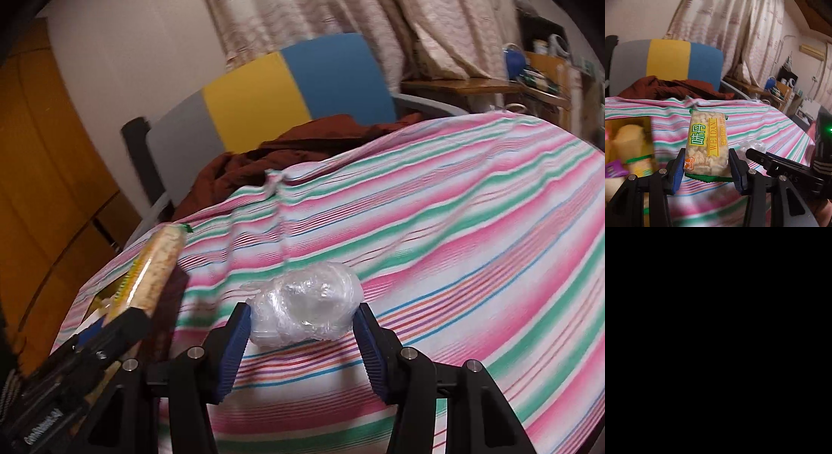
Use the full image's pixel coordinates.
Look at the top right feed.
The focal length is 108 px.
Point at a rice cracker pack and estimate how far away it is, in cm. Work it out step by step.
Pixel: (707, 145)
Edge pixels: (686, 146), (728, 145)
Apparent span = sqrt((728 - 686)^2 + (146 - 145)^2) = 42 px
True span ≈ 4.5 cm
Depth = focal length * true span / apparent span = 108 * 4.5 / 42 = 11.6 cm
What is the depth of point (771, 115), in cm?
60.3
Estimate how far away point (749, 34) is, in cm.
91.3
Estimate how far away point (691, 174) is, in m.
0.095
